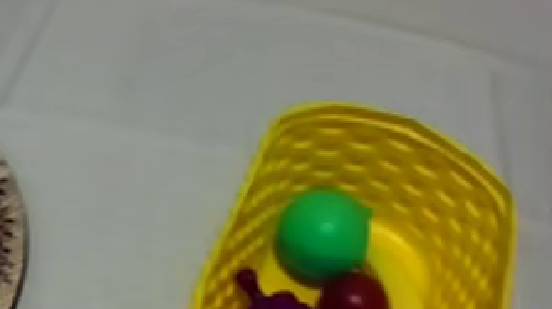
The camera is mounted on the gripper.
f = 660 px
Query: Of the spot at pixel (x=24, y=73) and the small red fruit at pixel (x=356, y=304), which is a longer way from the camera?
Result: the spot at pixel (x=24, y=73)
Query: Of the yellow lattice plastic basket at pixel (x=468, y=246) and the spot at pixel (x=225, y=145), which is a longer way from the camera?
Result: the spot at pixel (x=225, y=145)
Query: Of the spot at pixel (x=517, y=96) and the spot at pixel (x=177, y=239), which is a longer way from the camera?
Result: the spot at pixel (x=517, y=96)
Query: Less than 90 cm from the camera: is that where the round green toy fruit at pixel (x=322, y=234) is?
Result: yep
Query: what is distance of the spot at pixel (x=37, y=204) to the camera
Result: around 47.1 cm
